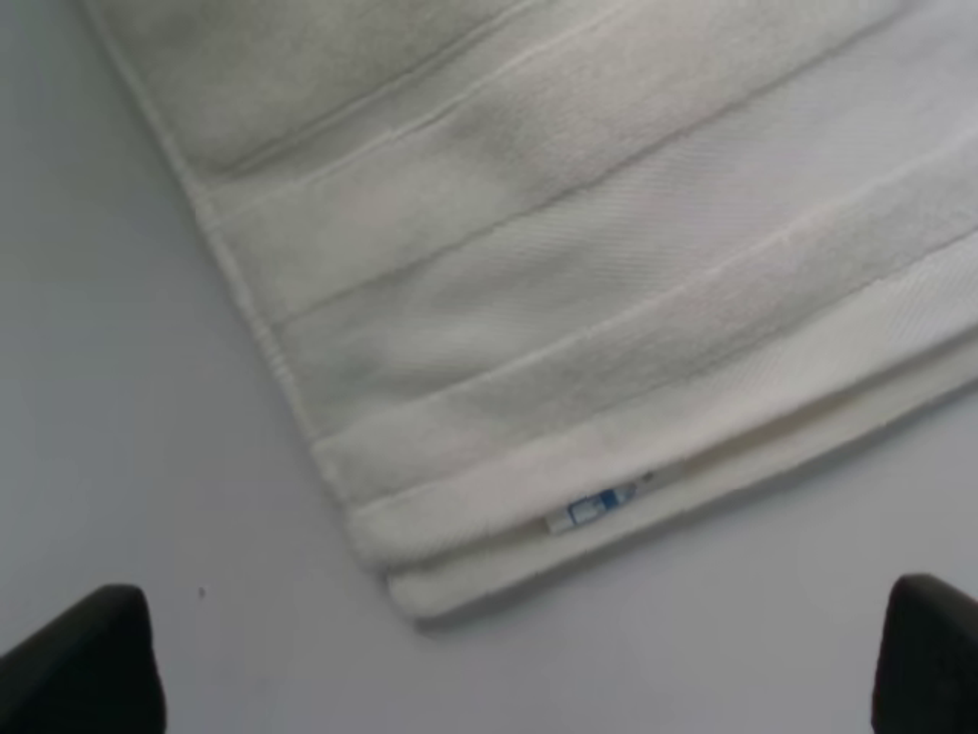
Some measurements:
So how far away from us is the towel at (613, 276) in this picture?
21.1 cm or so.
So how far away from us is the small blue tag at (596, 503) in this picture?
21.8 cm or so.
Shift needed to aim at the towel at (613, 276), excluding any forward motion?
It needs 2.5 cm to the right and 1.4 cm up.
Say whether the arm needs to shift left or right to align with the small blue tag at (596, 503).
Easy: right.
